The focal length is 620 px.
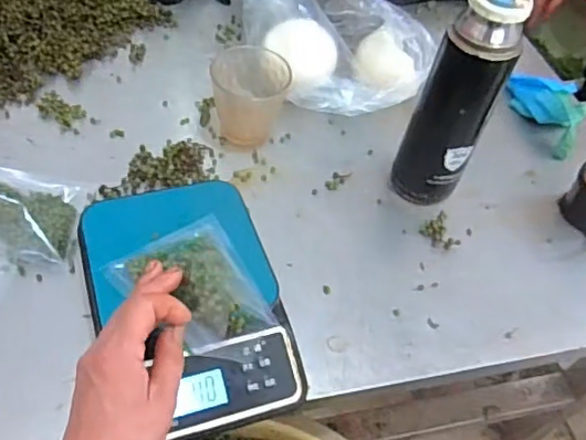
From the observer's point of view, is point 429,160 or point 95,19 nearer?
point 429,160

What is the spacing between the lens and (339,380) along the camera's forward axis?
52.5cm

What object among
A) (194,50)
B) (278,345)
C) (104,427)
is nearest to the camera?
(104,427)

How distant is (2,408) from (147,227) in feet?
0.594

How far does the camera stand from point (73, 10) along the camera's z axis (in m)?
0.740

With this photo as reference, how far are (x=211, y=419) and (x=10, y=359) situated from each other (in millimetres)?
172

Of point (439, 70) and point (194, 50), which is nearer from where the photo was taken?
point (439, 70)

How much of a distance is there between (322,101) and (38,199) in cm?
31.8

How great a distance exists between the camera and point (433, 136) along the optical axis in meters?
0.600

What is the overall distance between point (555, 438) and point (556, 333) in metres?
0.506

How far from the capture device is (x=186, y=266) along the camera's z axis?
1.535ft

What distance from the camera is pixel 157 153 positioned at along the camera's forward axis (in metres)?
0.656

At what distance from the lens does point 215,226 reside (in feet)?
1.764

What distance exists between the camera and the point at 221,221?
1.781ft

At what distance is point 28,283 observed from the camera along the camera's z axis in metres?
0.540

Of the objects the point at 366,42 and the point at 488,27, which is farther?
the point at 366,42

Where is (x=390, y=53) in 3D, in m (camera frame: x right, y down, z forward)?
(0.113, -0.194, 0.721)

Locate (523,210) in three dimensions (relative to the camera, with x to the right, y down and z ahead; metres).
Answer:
(0.244, -0.011, 0.684)

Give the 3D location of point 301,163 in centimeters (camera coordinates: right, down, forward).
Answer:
(0.8, -6.3, 68.2)

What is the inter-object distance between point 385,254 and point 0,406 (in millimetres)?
367

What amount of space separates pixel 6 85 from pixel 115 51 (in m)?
0.138

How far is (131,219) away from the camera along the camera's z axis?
53.6cm

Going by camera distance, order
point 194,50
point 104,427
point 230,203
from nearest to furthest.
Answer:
1. point 104,427
2. point 230,203
3. point 194,50
